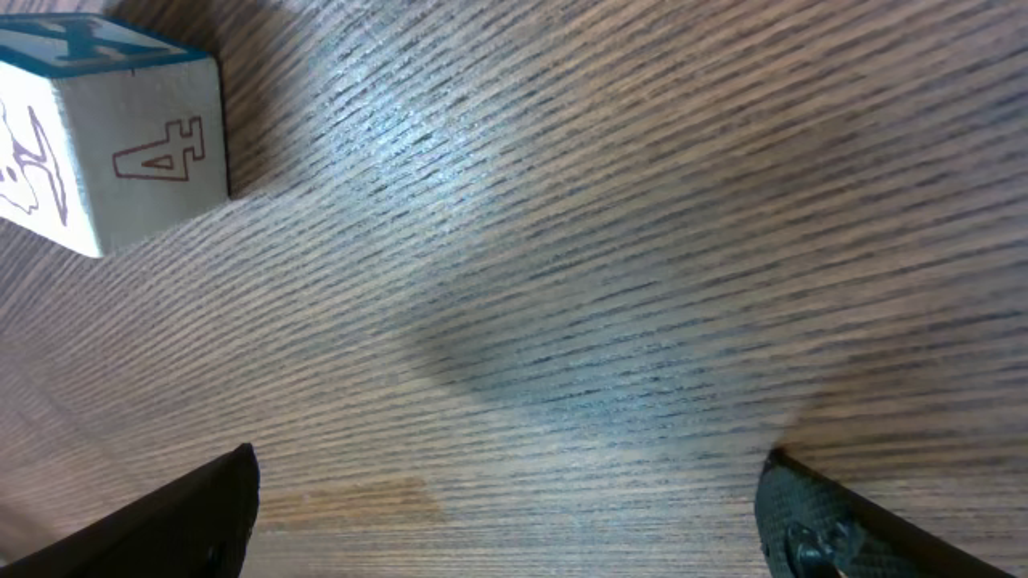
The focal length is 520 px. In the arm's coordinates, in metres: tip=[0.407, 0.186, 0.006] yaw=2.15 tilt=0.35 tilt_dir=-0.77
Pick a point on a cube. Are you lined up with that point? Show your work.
Cube: at (113, 134)
Going straight down, the gripper lands at: (536, 415)
Gap right in the picture ~ -0.064 m
Gap up in the picture ~ 0.057 m
Picture right, in the arm's axes = (cos(yaw), sin(yaw)) = (cos(2.15), sin(2.15)) = (-0.547, 0.837)
Picture up, in the arm's axes = (-sin(yaw), cos(yaw)) = (-0.837, -0.547)
Move = gap right * picture right + gap up * picture up = -0.064 * (-0.547, 0.837) + 0.057 * (-0.837, -0.547) = (-0.013, -0.085) m
New position = tip + move = (0.407, 0.186) + (-0.013, -0.085) = (0.394, 0.101) m
Distance to move = sqrt((-0.013)**2 + (-0.085)**2) = 0.086 m
Lined up (within 0.02 m)? 0.086 >= 0.02, so no
